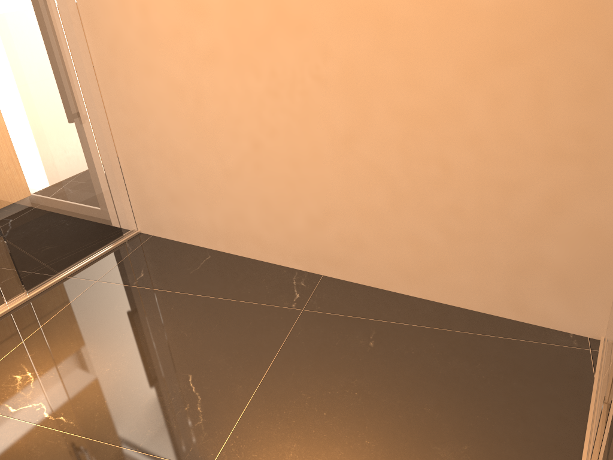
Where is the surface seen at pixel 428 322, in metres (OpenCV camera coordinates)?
(0.59, 0.45, 2.57)

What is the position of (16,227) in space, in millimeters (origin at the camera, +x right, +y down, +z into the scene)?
(-1620, -15, 2965)

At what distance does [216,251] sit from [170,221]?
0.40 meters

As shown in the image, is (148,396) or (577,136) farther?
(148,396)

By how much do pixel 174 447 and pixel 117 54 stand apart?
7.25 ft

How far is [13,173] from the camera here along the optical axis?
2.90 metres

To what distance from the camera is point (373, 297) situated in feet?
9.17

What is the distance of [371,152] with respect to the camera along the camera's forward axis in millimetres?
2517

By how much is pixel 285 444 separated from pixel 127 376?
87 centimetres

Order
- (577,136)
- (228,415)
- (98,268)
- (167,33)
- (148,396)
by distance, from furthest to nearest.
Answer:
(98,268)
(167,33)
(148,396)
(228,415)
(577,136)

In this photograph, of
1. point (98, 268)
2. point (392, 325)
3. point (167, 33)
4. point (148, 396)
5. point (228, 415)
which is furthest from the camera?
point (98, 268)

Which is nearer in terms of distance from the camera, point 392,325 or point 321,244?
point 392,325

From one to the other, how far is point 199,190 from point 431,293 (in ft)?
4.97

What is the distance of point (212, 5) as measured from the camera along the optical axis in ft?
8.55

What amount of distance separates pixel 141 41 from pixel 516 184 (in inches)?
83.4

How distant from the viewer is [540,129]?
2085 mm

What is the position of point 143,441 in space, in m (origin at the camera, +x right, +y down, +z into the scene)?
(-0.64, 0.83, 2.08)

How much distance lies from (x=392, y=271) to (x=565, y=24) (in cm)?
137

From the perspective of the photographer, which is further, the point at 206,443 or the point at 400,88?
the point at 400,88

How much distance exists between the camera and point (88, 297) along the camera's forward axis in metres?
3.06

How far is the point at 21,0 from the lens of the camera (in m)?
2.79

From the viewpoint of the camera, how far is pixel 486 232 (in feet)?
7.87

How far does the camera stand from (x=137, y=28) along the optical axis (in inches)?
115
